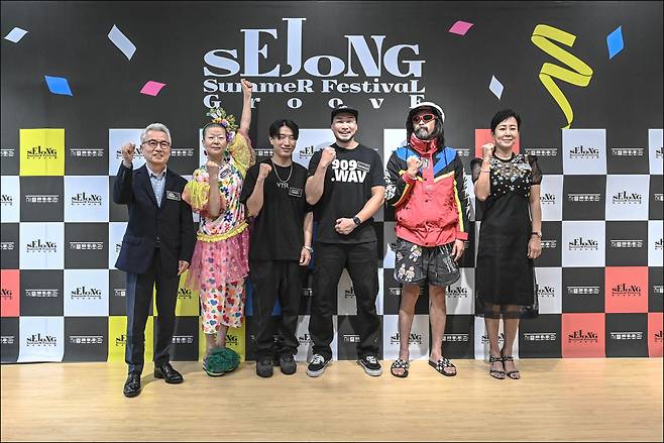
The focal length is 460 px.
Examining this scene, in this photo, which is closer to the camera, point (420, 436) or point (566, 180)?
point (420, 436)

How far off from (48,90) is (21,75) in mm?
207

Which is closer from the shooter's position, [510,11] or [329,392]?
[329,392]

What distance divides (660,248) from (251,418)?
2885 mm

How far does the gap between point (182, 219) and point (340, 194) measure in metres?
0.93

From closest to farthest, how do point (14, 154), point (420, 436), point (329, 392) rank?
point (420, 436)
point (329, 392)
point (14, 154)

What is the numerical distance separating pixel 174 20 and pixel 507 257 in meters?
2.63

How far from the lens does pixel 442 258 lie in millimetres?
2809

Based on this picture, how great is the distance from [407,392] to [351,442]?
0.63 meters

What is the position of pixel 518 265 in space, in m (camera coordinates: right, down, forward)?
(1.11, 0.26, 2.77)

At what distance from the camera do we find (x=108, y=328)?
3100 millimetres

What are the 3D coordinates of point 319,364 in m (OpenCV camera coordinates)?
(-0.08, 0.87, 2.81)

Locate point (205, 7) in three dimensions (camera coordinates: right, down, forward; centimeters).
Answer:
(-85, -143, 310)

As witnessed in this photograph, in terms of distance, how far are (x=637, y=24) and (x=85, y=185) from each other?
3874mm

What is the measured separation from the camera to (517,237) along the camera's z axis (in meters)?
2.79

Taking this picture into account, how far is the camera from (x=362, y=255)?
2.81m

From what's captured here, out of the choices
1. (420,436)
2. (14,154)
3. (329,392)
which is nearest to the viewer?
(420,436)

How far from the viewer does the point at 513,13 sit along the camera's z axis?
10.3ft

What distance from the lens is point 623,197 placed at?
316 cm

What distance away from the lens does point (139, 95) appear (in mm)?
3090

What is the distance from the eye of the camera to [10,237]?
3.09 metres

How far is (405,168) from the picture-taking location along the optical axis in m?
2.87

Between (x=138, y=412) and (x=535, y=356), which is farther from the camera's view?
(x=535, y=356)
